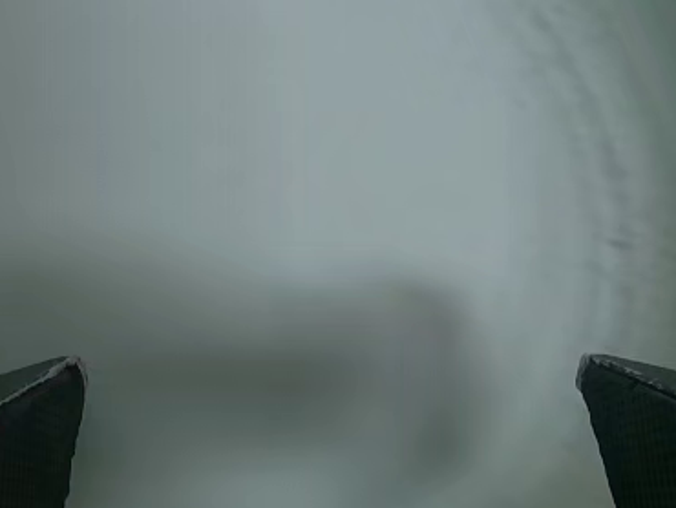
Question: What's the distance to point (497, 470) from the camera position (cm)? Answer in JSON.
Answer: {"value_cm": 11.7}

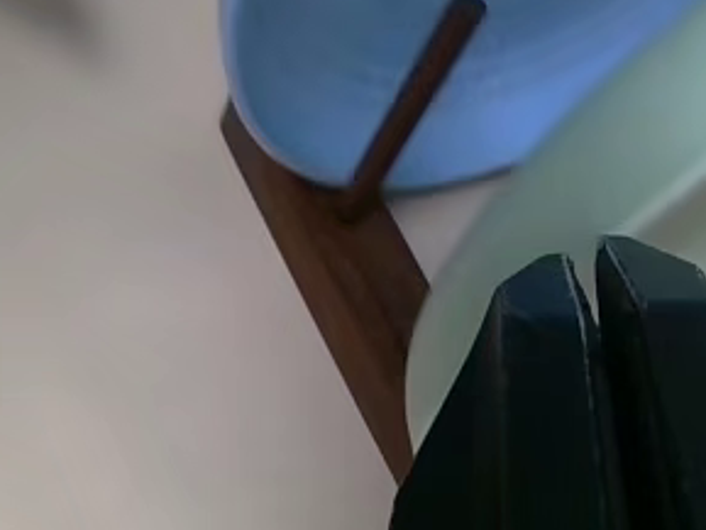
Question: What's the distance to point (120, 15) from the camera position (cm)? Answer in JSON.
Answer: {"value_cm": 27.1}

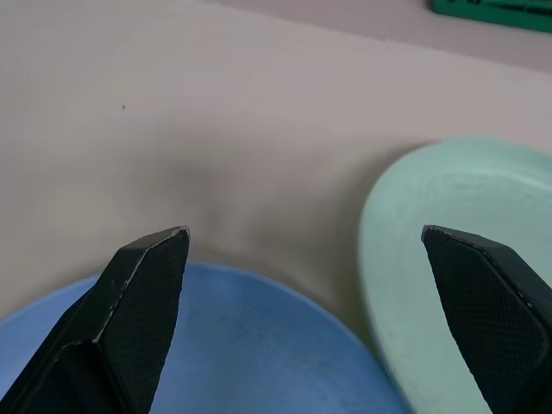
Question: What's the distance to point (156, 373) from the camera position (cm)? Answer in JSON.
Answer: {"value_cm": 7.5}

